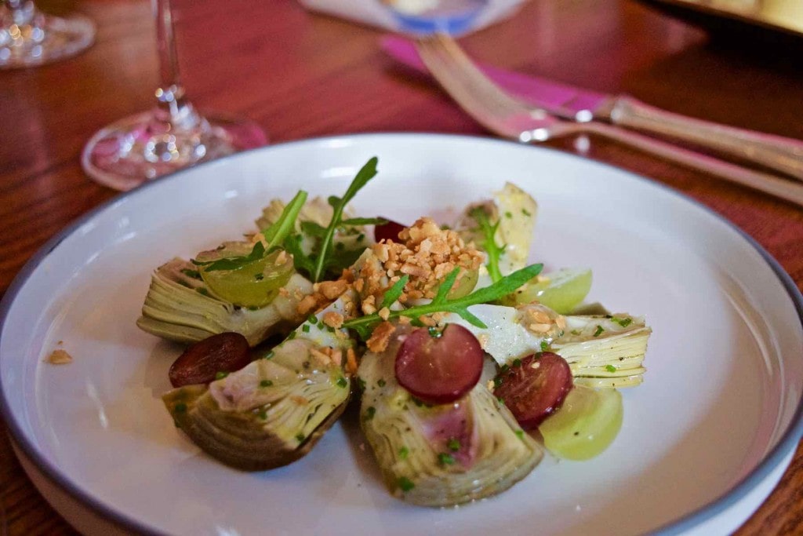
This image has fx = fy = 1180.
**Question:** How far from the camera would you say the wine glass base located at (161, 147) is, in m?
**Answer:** 0.422 metres.

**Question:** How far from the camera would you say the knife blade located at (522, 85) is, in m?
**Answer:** 0.468 metres.

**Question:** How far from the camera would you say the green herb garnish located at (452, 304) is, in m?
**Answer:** 0.286 metres.

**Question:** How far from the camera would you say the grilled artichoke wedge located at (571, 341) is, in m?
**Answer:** 0.294 metres.

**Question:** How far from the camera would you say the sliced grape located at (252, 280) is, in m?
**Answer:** 0.298 metres.

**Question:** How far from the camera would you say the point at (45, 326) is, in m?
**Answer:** 0.307 metres.

